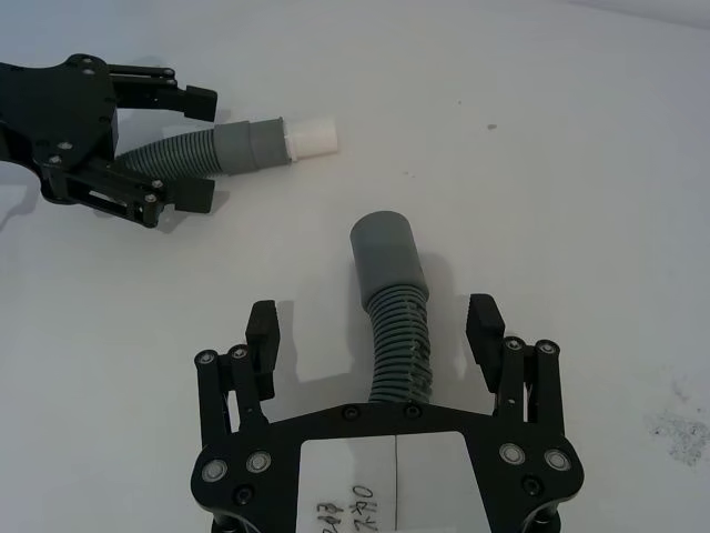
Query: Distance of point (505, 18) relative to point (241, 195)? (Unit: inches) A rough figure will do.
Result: Best guess: 8 in.
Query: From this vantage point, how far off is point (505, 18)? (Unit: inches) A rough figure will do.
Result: 11 in from the camera.
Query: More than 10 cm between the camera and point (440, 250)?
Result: yes
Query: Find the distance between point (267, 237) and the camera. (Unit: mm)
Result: I'd say 207 mm.
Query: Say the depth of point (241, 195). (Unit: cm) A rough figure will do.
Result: Close to 22 cm.
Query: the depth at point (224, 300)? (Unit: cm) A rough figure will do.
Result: Close to 19 cm.
